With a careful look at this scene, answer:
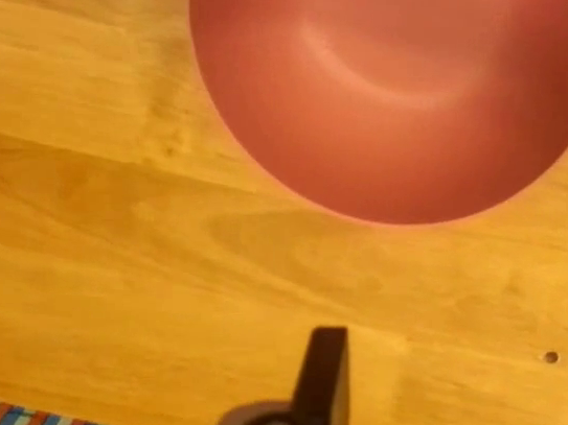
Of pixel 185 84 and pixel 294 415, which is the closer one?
pixel 294 415

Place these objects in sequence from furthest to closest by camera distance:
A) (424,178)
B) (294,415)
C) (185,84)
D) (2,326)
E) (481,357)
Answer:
(2,326)
(481,357)
(185,84)
(424,178)
(294,415)

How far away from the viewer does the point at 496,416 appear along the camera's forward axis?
1.567 ft

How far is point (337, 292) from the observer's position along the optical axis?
459mm

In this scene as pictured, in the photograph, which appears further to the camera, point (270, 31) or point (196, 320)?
point (196, 320)

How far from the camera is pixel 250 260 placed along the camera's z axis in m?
0.46

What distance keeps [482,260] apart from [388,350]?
9.1cm

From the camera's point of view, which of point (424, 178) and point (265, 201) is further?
point (265, 201)

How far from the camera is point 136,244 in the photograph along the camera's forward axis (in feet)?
1.57

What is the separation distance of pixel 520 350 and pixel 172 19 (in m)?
0.27

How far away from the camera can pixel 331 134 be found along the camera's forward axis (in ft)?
1.23

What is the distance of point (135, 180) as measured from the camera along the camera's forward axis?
17.88 inches

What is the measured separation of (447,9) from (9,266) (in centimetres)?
31.6

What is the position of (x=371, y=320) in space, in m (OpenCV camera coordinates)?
(0.053, 0.066, 0.463)

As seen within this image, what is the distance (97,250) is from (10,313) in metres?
0.09

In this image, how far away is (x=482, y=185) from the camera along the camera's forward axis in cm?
34.6

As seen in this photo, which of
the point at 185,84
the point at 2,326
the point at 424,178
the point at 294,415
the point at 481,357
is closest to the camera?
the point at 294,415

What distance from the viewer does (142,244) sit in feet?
1.56

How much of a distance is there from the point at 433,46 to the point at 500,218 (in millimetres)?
102

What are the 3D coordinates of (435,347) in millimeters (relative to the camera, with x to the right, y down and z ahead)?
(93, 83, 462)

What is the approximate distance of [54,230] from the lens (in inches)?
19.20

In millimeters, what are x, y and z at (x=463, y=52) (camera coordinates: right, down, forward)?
(86, -77, 365)

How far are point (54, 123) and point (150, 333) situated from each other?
5.78 inches
